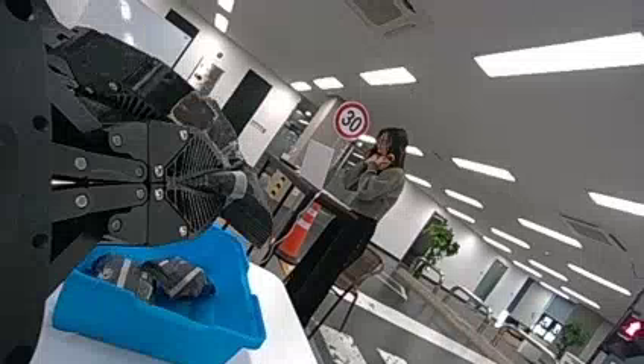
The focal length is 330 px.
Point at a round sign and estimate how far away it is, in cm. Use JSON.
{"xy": [351, 120], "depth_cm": 380.5}
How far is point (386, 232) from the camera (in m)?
6.75
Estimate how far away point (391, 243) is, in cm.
673.6
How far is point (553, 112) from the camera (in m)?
2.98
